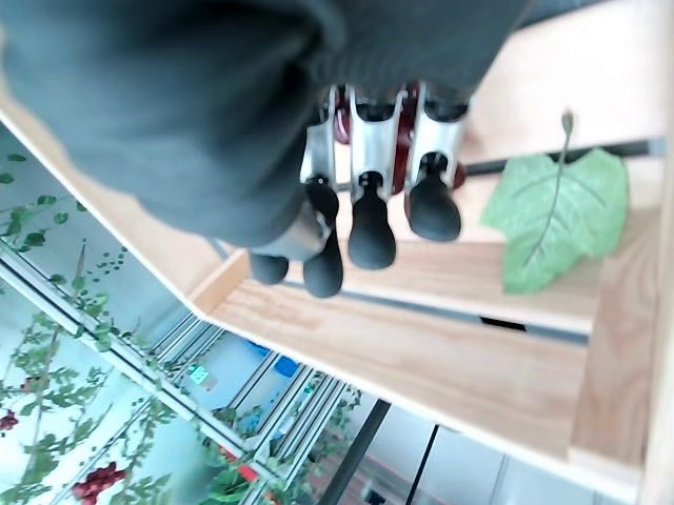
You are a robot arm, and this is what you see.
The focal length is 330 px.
### What distance separates point column 578, row 49 from the camera?
A. 7.8 centimeters
B. 4.1 centimeters
C. 14.9 centimeters
D. 28.6 centimeters
C

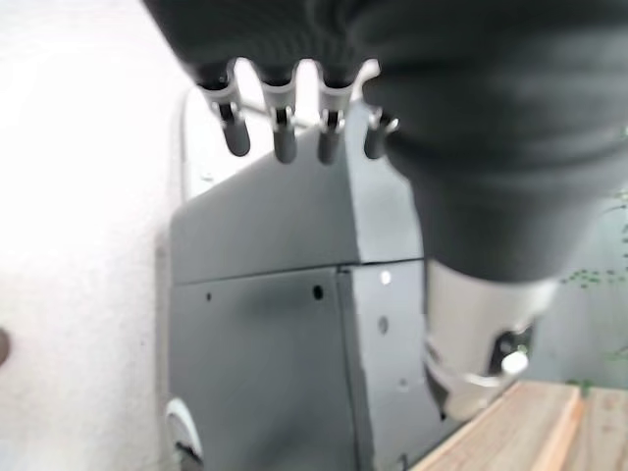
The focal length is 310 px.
### What distance separates point column 26, row 438 from the camera?
A. 370.8 centimeters
B. 37.6 centimeters
C. 172.9 centimeters
D. 80.6 centimeters
B

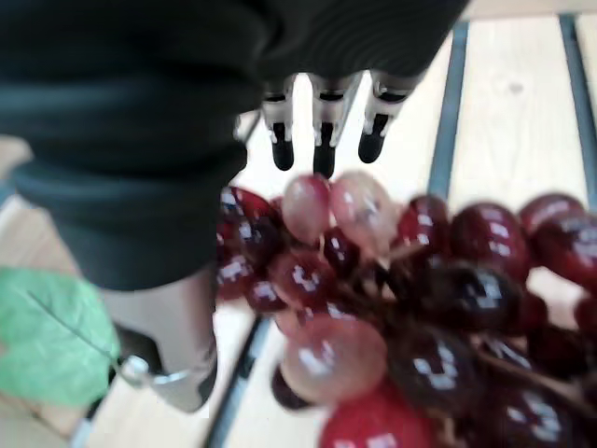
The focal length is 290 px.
### What distance separates point column 136, row 174 from the camera?
A. 5.2 centimeters
B. 2.6 centimeters
A

